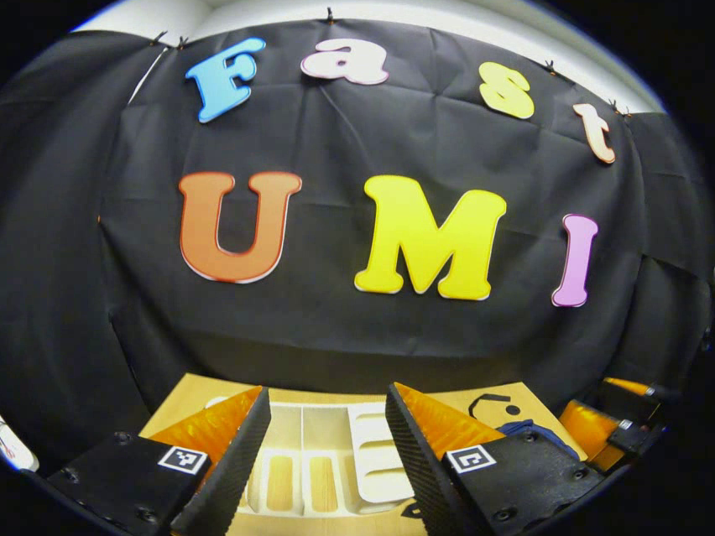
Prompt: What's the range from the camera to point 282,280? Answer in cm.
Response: Point 282,280 sits about 57.8 cm away.

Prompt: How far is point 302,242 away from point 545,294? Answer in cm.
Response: Straight line: 67.3 cm.

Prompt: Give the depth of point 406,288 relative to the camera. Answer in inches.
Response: Roughly 23.6 in.

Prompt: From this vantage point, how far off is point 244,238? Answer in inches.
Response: Roughly 22.2 in from the viewpoint.

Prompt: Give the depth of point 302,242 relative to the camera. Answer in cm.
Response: Approximately 56.9 cm.

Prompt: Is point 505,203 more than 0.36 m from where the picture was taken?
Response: yes

